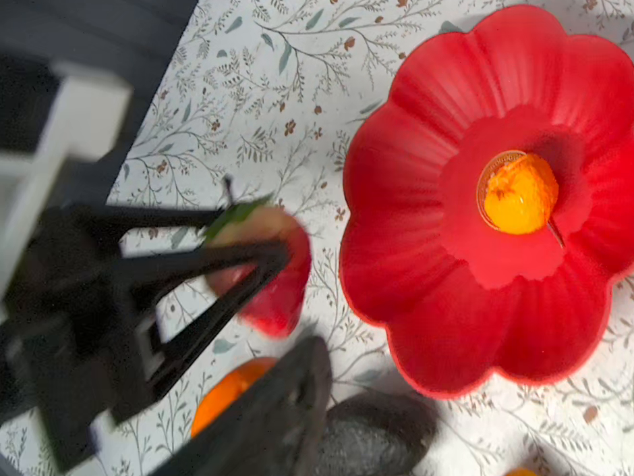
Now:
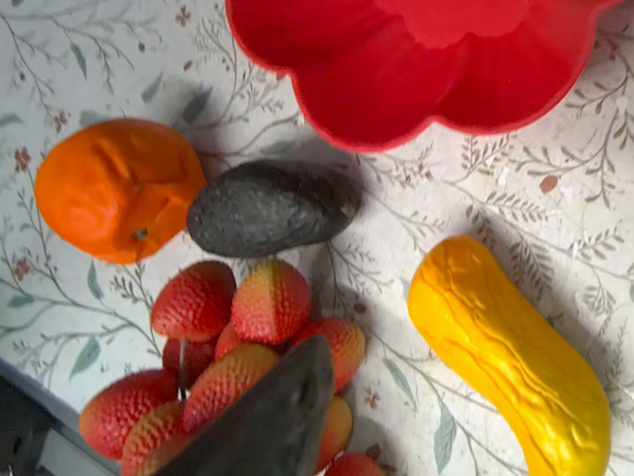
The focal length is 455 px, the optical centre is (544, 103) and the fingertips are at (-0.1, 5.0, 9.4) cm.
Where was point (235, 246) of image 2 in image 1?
out of view
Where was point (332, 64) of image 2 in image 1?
[414, 312]
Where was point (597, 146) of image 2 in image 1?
[628, 378]
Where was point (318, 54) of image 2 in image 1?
[404, 303]
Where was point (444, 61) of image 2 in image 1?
[500, 301]
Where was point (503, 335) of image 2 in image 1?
out of view
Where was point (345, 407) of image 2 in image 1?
out of view
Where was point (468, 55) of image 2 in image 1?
[519, 296]
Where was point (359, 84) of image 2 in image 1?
[435, 330]
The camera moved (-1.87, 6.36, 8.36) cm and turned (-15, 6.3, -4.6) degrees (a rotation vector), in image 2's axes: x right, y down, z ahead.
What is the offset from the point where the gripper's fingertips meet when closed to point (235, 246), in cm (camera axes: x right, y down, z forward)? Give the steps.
Same point in image 1: out of view, so can't triangulate
Estimated depth: about 23.9 cm
Right of the camera: about -16.2 cm
Down from the camera: about 7.1 cm
Offset = (right, down, depth) - fingertips = (-16.2, 7.1, 23.9) - (-0.1, 5.0, 9.4) = (-16.1, 2.1, 14.5) cm
If I closed now, would that point be between the fingertips? no
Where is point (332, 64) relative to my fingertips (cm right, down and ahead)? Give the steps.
Same point in image 1: (414, 312)
Lens distortion: small, but non-square pixels can throw off triangulation
Estimated depth: about 25.1 cm
Right of the camera: about -11.6 cm
Down from the camera: about -2.0 cm
Offset = (right, down, depth) - fingertips = (-11.6, -2.0, 25.1) - (-0.1, 5.0, 9.4) = (-11.5, -7.0, 15.7) cm
If I closed now, would that point be between the fingertips? no
